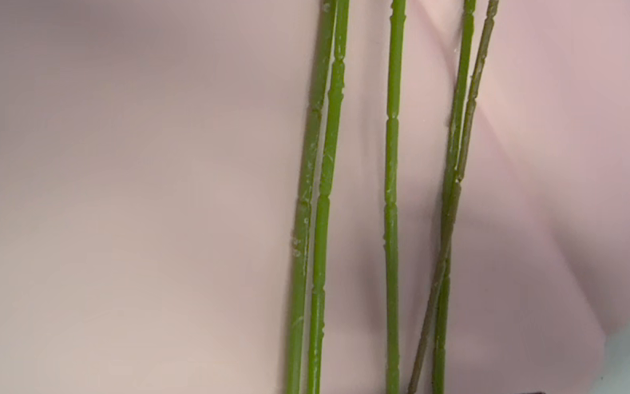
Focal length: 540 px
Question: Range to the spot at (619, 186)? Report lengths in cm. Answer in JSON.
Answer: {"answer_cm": 35.1}

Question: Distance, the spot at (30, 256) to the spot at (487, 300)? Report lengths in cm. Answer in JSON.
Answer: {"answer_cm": 22.0}

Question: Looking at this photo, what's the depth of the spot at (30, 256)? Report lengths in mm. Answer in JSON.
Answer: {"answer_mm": 169}

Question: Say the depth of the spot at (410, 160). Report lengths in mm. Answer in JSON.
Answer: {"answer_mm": 247}

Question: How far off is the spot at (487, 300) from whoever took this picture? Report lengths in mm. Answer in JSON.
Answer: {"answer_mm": 291}

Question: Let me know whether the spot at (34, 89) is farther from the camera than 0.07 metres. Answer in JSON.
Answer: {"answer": true}

